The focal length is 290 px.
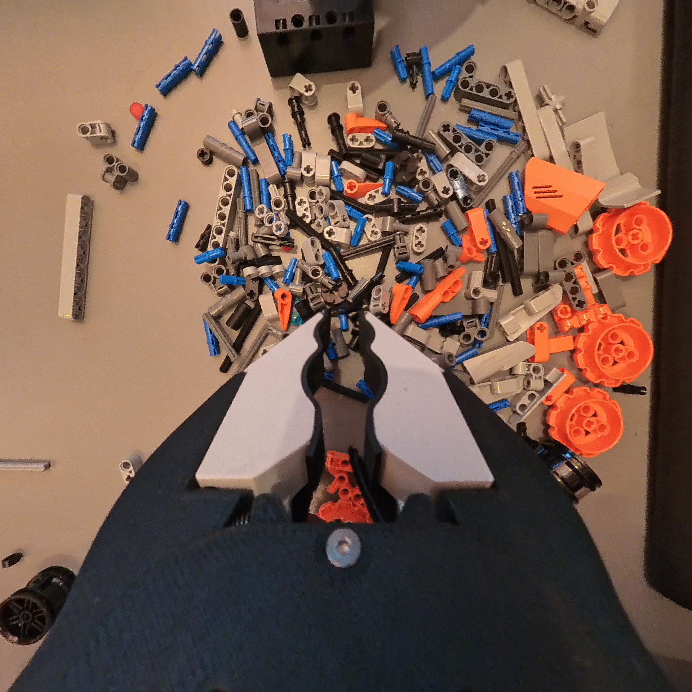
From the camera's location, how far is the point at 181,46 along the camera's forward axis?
0.16m

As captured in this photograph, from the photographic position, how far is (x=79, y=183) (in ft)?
0.55

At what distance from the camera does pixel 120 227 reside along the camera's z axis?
169 mm

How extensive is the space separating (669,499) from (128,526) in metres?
0.26

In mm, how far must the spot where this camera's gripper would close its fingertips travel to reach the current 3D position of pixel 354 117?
109

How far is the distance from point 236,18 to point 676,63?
0.23m

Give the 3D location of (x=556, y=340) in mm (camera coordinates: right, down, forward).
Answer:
(118, -3, 163)

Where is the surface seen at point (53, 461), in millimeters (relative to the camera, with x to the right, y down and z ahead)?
(-180, 71, 178)

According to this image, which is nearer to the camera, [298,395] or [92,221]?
[298,395]

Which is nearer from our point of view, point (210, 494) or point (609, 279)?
point (210, 494)

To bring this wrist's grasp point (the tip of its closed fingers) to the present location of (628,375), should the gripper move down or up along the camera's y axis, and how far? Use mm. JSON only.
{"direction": "down", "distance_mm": 31}

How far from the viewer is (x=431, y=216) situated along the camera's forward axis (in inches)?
6.41

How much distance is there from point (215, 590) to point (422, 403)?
0.06 meters

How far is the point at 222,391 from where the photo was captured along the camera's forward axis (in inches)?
3.42

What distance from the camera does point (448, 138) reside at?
0.16m

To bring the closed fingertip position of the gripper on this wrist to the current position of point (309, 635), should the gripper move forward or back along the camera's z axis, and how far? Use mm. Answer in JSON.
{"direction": "back", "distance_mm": 111}

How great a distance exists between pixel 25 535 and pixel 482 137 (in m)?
0.36

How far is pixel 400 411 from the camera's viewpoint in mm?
80

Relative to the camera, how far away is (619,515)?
0.18 meters

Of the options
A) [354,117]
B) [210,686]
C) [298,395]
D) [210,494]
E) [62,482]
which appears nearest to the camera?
[210,686]

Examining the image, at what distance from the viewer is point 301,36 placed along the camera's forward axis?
142 millimetres

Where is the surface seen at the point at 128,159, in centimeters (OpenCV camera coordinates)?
(-12.5, -10.7, 16.7)

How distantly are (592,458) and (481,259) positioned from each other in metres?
0.14

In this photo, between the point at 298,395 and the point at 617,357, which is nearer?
the point at 298,395

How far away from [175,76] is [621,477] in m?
0.34

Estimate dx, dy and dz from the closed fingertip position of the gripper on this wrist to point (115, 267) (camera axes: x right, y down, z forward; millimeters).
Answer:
(-136, -31, 19)

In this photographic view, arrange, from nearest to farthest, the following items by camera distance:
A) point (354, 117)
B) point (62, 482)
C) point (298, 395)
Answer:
1. point (298, 395)
2. point (354, 117)
3. point (62, 482)
